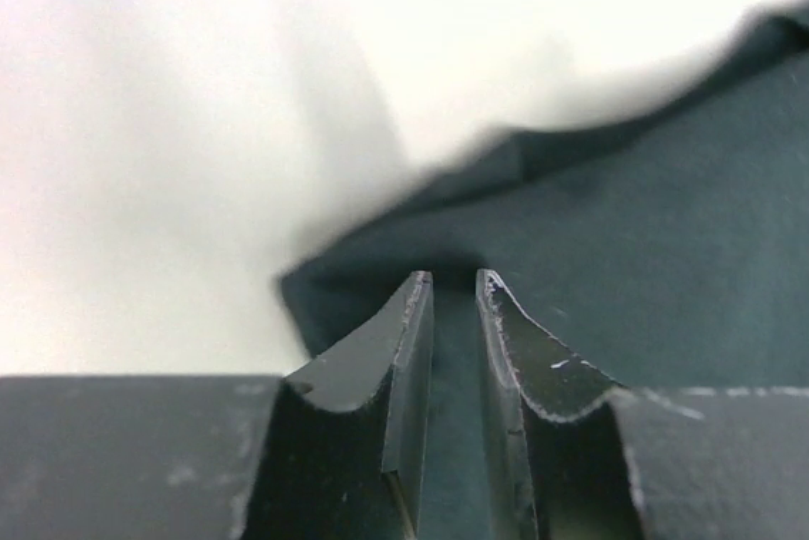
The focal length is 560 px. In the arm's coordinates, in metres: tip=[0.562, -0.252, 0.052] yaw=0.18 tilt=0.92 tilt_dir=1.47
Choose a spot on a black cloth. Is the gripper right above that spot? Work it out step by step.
Black cloth: at (702, 241)
Spot straight below the gripper: (448, 283)
Gap right in the picture ≈ 0.080 m
Gap up in the picture ≈ 0.010 m
Picture right, in the arm's axes = (cos(yaw), sin(yaw)) = (cos(0.18), sin(0.18)) = (0.984, 0.179)
Picture up, in the arm's axes = (-sin(yaw), cos(yaw)) = (-0.179, 0.984)
Move = gap right × picture right + gap up × picture up = 0.080 × (0.984, 0.179) + 0.010 × (-0.179, 0.984) = (0.077, 0.024) m
New position = tip + move = (0.562, -0.252) + (0.077, 0.024) = (0.639, -0.228) m
Distance to move = √(0.077² + 0.024²) = 0.081 m
Lined up (within 0.02 m)? 0.081 ≥ 0.02, so no
